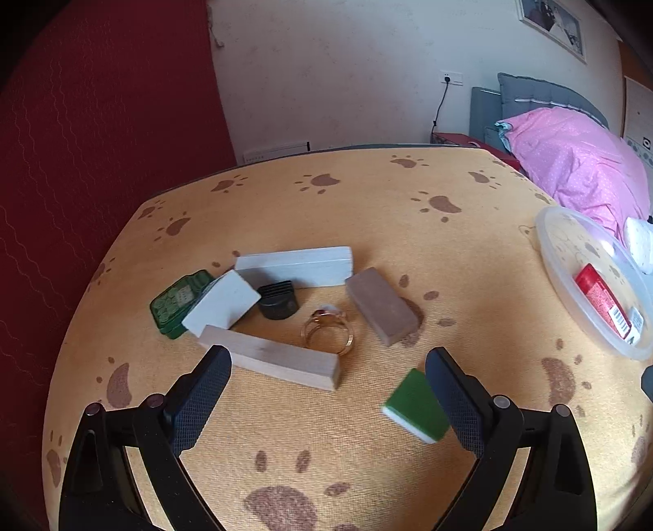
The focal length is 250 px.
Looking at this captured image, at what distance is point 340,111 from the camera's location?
122.9cm

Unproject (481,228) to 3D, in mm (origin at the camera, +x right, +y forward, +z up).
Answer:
(175, 242, 55)

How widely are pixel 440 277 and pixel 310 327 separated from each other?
0.117 m

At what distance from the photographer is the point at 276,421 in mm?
134

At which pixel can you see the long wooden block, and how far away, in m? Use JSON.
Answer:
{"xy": [274, 362], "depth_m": 0.132}

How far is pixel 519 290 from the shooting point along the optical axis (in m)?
0.179

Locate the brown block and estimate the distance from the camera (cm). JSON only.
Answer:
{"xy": [381, 306], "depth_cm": 17.0}

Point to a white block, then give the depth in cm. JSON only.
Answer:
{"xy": [296, 266], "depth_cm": 18.5}

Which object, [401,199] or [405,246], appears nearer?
[405,246]

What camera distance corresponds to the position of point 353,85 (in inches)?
44.09

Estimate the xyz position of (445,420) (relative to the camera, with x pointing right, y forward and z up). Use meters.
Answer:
(0.063, 0.108, -0.077)

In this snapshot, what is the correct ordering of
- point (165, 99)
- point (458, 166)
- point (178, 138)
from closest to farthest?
point (458, 166)
point (165, 99)
point (178, 138)

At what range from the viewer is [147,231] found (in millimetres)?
317

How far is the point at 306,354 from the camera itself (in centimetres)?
13.4

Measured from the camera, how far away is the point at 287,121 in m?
1.247

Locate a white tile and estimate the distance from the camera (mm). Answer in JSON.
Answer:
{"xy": [223, 304], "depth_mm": 166}

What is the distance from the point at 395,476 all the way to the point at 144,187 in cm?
65.2

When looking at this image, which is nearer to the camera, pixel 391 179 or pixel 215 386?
pixel 215 386

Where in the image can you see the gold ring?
(328, 331)

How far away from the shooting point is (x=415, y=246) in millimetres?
228

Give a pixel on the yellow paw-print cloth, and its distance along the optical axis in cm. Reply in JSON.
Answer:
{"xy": [367, 204], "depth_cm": 28.5}

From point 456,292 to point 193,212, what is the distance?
354 millimetres
